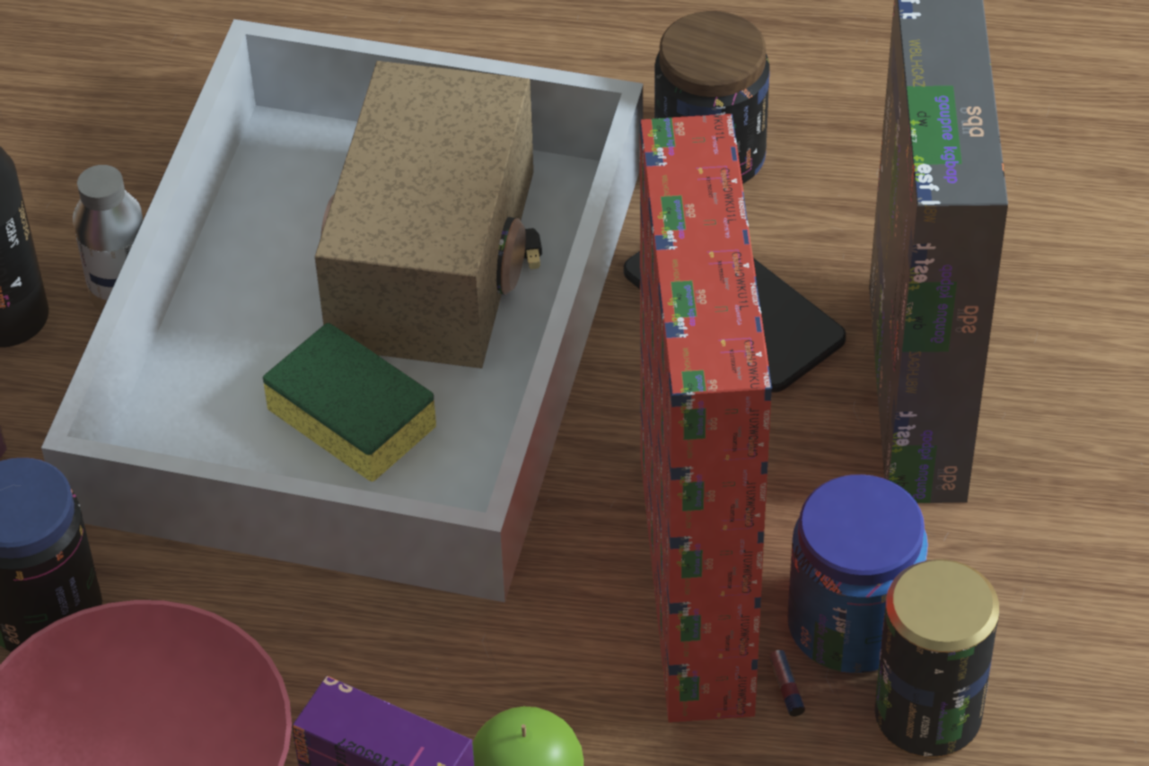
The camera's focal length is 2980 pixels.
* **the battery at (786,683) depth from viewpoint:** 184 cm
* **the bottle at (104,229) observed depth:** 199 cm
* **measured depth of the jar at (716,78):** 203 cm
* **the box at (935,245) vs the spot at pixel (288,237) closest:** the box at (935,245)
